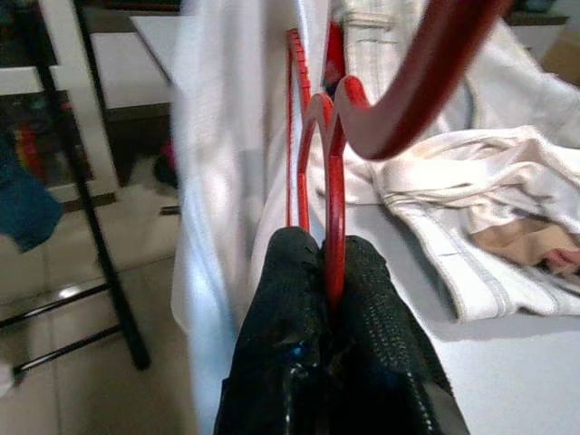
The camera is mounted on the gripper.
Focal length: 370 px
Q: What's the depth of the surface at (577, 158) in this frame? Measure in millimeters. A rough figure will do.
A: around 370 mm
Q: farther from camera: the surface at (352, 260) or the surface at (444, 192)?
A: the surface at (444, 192)
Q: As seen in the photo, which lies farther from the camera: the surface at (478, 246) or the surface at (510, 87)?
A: the surface at (510, 87)
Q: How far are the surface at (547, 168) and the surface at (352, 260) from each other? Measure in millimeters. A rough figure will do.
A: around 317 mm
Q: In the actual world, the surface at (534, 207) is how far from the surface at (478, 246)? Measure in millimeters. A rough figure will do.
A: around 65 mm
